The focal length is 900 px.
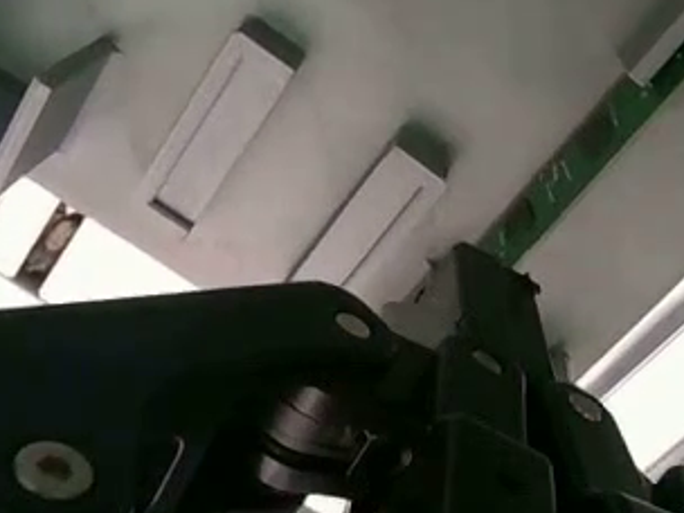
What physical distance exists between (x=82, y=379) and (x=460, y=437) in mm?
40

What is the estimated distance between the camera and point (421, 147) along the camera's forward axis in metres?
0.24

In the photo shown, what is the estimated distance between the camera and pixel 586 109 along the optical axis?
0.759ft

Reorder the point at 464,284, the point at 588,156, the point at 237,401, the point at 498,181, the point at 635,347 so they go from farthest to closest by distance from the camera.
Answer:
1. the point at 635,347
2. the point at 498,181
3. the point at 588,156
4. the point at 464,284
5. the point at 237,401

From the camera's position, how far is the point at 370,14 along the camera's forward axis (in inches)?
8.99

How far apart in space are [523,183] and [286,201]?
0.213 feet

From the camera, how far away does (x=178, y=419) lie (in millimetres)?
97

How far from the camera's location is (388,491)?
11.2cm

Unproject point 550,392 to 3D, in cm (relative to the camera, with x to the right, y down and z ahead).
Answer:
(3.1, 2.0, 13.0)

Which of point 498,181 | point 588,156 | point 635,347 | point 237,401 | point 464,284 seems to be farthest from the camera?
point 635,347

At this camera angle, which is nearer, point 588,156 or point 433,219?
point 588,156

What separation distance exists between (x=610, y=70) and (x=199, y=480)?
0.542ft

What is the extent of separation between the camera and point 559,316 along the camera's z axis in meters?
0.26

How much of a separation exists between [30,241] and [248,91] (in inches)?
3.63

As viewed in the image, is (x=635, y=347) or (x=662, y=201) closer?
(x=662, y=201)

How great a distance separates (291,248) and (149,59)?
0.06 metres

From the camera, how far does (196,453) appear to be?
10.3 cm

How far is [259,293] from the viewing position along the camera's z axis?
0.12 meters

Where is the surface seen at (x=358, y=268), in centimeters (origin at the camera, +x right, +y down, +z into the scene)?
(0.5, 0.4, 24.8)

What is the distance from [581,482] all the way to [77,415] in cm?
6.1

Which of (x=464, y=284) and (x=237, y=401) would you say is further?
(x=464, y=284)

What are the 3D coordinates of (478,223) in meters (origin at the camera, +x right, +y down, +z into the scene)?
(0.038, -0.009, 0.249)

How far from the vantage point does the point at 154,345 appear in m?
0.10
